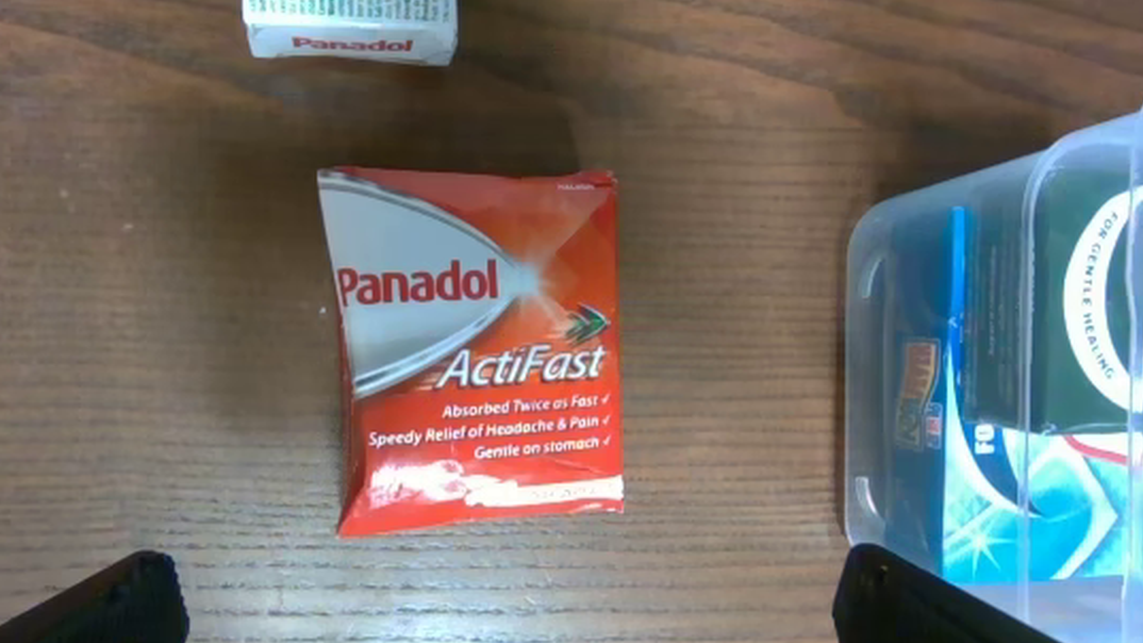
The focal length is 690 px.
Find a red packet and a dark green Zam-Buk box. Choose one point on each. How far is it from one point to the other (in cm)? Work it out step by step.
Red packet: at (471, 254), depth ≈ 15.5 cm
Dark green Zam-Buk box: at (1080, 309), depth ≈ 15.6 cm
Gap in the image plane ≈ 13.9 cm
Depth gap = 15.6 - 15.5 = 0.1 cm
Distance = √(gap in the image plane² + depth gap²) = √(13.9² + 0.1²) = 13.9 cm
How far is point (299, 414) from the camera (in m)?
0.183
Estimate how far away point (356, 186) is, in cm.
15.2
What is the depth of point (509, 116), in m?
0.190
